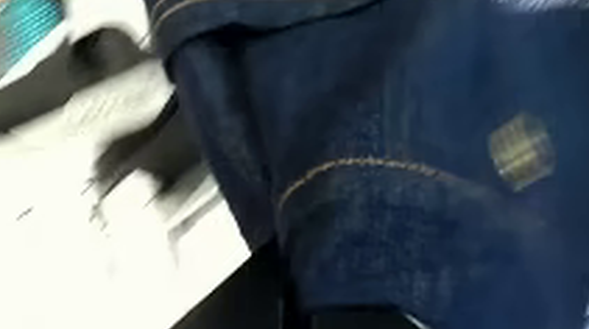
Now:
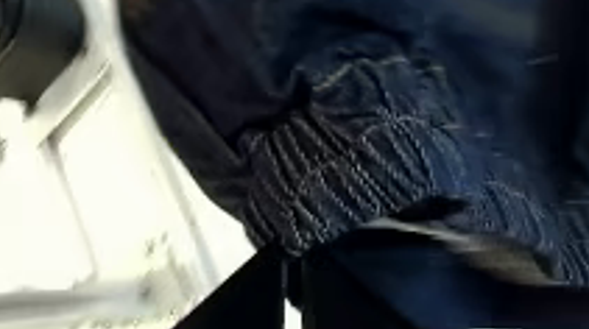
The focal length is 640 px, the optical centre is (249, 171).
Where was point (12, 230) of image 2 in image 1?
[120, 317]
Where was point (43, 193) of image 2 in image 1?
[162, 280]
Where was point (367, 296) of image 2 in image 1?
on the gripper
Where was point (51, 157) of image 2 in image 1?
[176, 243]
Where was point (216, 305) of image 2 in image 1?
on the gripper
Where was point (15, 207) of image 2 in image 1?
[126, 293]
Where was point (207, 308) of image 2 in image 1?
on the gripper
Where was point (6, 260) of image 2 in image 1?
out of view
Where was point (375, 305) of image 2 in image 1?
on the gripper
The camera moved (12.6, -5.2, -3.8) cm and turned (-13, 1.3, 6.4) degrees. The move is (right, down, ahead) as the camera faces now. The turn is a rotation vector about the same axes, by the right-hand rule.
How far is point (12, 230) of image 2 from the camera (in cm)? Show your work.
In image 1: (120, 317)
Lens distortion: small
Corrected for the turn = (120, 317) rotated by (13, -1.3, -6.4) degrees = (117, 184)
Disparity in x = 117 - 12 = 105 px
Pixels from centre = 117 - 249 = -132 px
Depth = (focal length · move right - pixels from centre · move ahead) / disparity = (640 · 12.6 - (-132) · (-3.8)) / 105 = (8064 - 501.6) / 105 = 7562.4 / 105 = 72.0 cm
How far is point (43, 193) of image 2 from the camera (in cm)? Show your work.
In image 1: (162, 280)
Lens distortion: small
Corrected for the turn = (162, 280) rotated by (13, -1.3, -6.4) degrees = (153, 144)
Disparity in x = 153 - 43 = 110 px
Pixels from centre = 153 - 249 = -96 px
Depth = (focal length · move right - pixels from centre · move ahead) / disparity = (640 · 12.6 - (-96) · (-3.8)) / 110 = (8064 - 364.8) / 110 = 7699.2 / 110 = 70.0 cm
